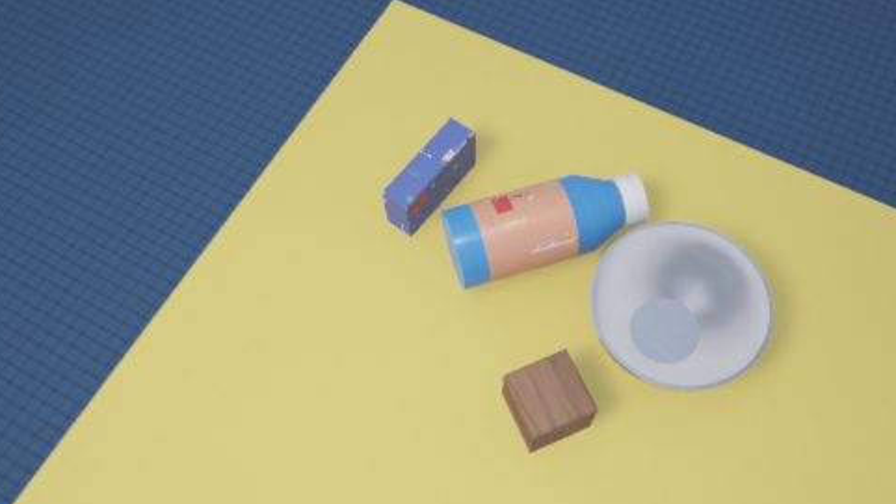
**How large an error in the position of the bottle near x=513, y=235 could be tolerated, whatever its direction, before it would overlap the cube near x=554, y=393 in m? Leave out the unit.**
0.05

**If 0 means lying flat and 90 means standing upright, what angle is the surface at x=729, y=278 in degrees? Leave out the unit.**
61

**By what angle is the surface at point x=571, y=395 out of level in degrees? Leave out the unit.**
0

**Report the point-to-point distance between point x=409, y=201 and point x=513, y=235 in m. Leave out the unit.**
0.06

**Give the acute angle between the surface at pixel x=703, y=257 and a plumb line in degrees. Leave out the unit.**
29

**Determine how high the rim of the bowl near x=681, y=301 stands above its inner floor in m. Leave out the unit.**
0.04

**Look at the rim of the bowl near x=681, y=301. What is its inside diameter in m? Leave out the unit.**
0.09

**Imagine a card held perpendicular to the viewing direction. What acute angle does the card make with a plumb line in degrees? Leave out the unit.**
63

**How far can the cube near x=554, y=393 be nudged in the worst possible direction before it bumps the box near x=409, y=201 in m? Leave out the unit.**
0.11

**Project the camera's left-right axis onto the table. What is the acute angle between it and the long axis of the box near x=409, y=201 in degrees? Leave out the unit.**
52

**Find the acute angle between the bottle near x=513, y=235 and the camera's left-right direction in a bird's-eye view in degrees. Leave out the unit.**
17

